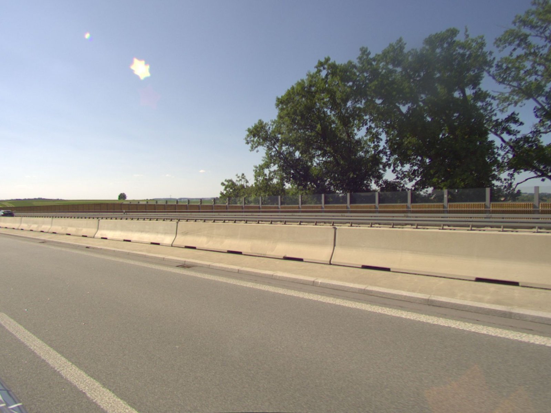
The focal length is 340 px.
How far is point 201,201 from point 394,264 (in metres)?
28.6

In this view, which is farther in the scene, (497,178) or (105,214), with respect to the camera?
(105,214)

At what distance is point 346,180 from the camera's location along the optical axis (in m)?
29.9

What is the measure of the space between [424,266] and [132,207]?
4085cm

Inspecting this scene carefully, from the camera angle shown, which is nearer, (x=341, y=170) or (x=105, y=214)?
(x=341, y=170)

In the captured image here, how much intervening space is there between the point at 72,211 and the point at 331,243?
2249 inches

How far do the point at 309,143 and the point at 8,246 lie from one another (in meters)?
20.9

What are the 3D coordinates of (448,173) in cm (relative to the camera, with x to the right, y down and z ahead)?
(1200, -220, 2446)

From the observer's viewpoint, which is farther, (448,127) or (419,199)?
(419,199)

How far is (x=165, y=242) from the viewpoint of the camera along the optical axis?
1158cm

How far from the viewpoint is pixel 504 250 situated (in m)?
5.77

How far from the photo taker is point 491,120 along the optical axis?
30183 millimetres

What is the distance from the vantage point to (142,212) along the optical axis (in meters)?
40.0

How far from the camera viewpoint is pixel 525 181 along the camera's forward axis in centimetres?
2912

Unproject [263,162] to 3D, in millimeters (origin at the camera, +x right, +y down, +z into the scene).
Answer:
(-1245, -4301, 34269)

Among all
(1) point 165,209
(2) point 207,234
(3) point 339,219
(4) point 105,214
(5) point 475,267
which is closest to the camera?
(5) point 475,267

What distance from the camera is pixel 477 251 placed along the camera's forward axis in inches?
236

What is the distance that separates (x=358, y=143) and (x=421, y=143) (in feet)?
17.9

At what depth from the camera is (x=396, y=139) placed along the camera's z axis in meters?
29.6

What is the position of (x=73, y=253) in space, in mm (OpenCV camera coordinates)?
(-7023, 1591, 11627)

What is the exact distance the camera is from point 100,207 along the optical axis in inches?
1866

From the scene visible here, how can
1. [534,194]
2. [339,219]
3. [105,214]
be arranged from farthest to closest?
[105,214], [339,219], [534,194]

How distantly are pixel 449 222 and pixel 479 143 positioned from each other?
9220 millimetres
